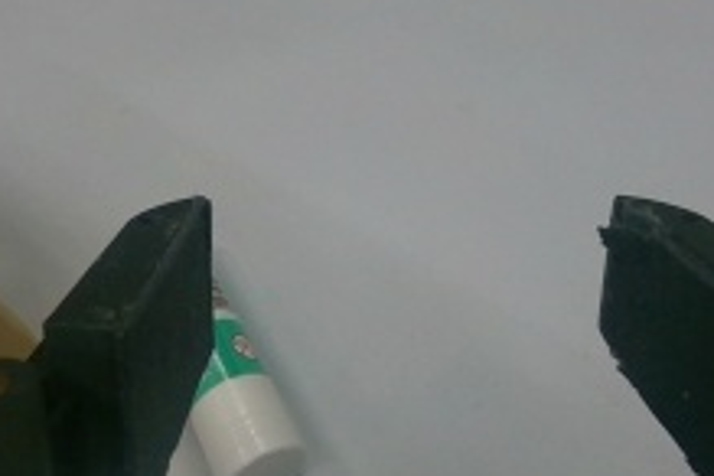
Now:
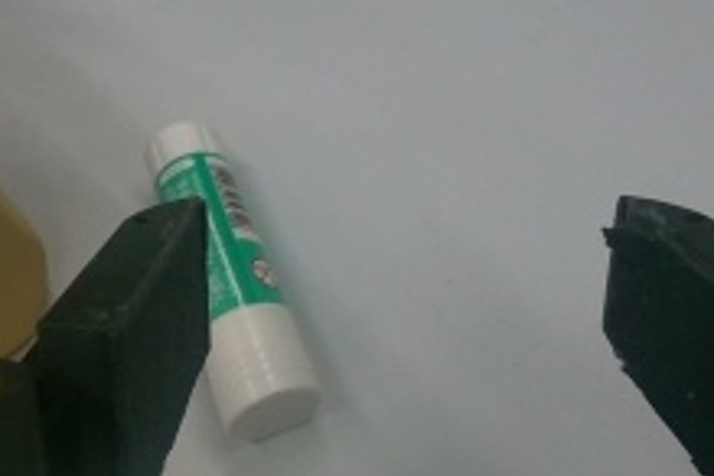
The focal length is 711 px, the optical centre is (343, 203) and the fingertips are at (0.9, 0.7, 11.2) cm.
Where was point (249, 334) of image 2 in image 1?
[236, 404]
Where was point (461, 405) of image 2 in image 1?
[438, 445]
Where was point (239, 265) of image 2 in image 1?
[221, 343]
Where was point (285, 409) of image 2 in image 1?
[274, 468]
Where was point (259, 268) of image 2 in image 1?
[239, 344]
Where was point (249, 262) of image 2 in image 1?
[230, 339]
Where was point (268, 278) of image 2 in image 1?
[248, 351]
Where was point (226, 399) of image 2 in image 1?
[220, 464]
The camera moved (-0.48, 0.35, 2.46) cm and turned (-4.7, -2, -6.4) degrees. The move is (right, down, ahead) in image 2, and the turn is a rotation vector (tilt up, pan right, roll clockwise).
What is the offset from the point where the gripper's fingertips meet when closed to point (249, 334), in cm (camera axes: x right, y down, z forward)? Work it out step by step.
In image 1: (236, 404)
Lens distortion: small
With the camera's turn undone = (236, 404) rotated by (4.7, 2, 6.4) degrees = (245, 330)
Parallax in x = 245 - 249 = -4 px, too small to triangulate
Depth: about 17.4 cm
Right of the camera = (x - centre x) * depth / focal length = (249 - 343) * 17.4 / 711 = -2.3 cm
Down from the camera = (y - centre y) * depth / focal length = (334 - 203) * 17.4 / 711 = 3.2 cm
Offset = (right, down, depth) - fingertips = (-2.3, 3.2, 17.4) - (0.9, 0.7, 11.2) = (-3.2, 2.5, 6.2) cm
Between the fingers? no
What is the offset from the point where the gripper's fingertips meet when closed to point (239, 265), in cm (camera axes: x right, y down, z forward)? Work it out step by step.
In image 1: (221, 343)
Lens distortion: small
With the camera's turn undone = (221, 343) rotated by (4.7, 2, 6.4) degrees = (236, 270)
Parallax in y = 270 - 265 = 5 px, too small to triangulate
Depth: about 18.7 cm
Right of the camera = (x - centre x) * depth / focal length = (239 - 343) * 18.7 / 711 = -2.7 cm
Down from the camera = (y - centre y) * depth / focal length = (265 - 203) * 18.7 / 711 = 1.6 cm
Offset = (right, down, depth) - fingertips = (-2.7, 1.6, 18.7) - (0.9, 0.7, 11.2) = (-3.6, 0.9, 7.5) cm
Between the fingers? no
